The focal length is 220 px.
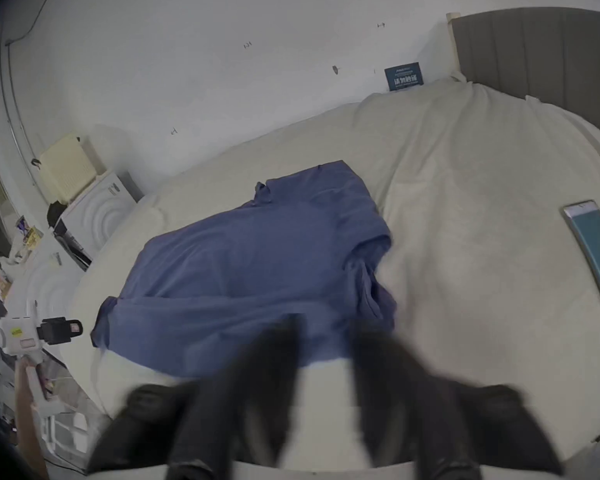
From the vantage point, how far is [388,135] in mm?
442

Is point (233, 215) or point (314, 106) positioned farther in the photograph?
point (314, 106)

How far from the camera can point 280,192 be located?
16.20 inches

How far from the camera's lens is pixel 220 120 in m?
1.037

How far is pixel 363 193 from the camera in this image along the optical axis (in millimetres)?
314

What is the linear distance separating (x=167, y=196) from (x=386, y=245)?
1.011m

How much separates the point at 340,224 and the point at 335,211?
0.034 meters

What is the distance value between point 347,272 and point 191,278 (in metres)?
0.281

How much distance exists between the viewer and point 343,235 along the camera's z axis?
0.275 meters

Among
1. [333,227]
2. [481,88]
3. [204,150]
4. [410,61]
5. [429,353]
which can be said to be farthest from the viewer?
[204,150]

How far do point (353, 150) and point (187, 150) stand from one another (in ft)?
3.788

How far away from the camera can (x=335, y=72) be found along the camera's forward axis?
0.812 metres

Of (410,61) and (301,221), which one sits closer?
(301,221)

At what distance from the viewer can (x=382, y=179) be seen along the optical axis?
0.334 metres

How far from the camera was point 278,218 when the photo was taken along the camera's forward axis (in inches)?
14.79

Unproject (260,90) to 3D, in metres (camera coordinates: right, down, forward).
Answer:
(-0.215, -0.726, 0.912)

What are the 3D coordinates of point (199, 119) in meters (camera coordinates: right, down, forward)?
(-0.589, -0.657, 1.043)

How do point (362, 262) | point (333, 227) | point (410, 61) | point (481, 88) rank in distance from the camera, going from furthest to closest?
point (410, 61)
point (481, 88)
point (333, 227)
point (362, 262)

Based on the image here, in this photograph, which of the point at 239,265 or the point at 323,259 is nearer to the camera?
the point at 323,259

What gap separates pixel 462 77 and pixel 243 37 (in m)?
1.029

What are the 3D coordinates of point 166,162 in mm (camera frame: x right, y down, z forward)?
(-915, -493, 1262)

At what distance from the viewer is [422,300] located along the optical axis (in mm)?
190

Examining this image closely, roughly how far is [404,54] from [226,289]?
1.147 meters
